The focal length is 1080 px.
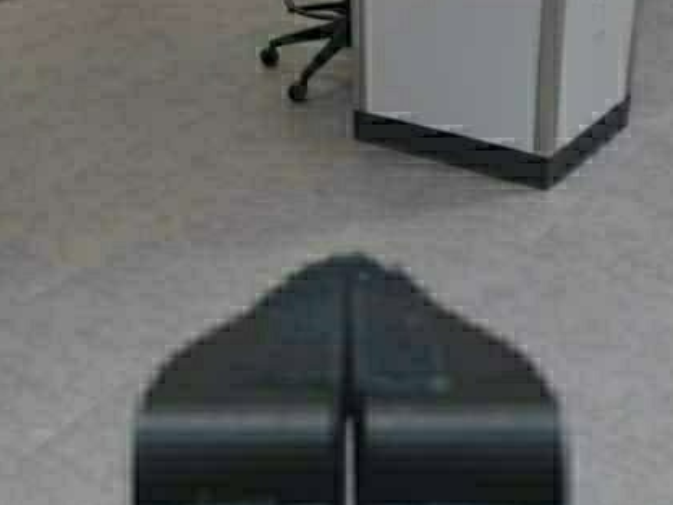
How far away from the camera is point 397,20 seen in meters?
2.81

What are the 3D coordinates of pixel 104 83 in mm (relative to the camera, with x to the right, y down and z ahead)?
(-769, -562, 3564)

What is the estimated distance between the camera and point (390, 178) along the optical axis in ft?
9.26

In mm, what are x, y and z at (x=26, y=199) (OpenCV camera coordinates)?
(-810, -138, 2821)

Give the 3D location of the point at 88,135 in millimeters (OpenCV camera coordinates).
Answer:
(-734, -348, 3184)

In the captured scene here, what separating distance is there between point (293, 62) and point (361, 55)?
0.78 m

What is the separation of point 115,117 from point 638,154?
1552 millimetres

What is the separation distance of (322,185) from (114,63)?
1.27 metres

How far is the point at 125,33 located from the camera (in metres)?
4.03

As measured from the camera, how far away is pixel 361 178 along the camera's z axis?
2.83 meters

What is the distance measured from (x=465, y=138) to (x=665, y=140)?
1.935 ft

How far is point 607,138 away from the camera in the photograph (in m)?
2.96

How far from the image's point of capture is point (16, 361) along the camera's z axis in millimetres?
2165

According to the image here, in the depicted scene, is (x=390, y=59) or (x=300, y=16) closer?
(x=390, y=59)

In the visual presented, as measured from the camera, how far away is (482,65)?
270.3 centimetres

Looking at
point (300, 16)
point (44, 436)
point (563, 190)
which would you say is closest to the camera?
point (44, 436)

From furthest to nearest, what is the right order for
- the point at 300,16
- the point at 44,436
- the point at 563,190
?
the point at 300,16
the point at 563,190
the point at 44,436

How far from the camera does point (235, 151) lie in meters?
3.03

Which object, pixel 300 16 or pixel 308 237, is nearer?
pixel 308 237

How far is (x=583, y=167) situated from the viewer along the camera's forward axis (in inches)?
111.60

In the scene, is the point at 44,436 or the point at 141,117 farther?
the point at 141,117

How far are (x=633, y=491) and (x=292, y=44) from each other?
2200 mm

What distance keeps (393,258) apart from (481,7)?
70.2 cm
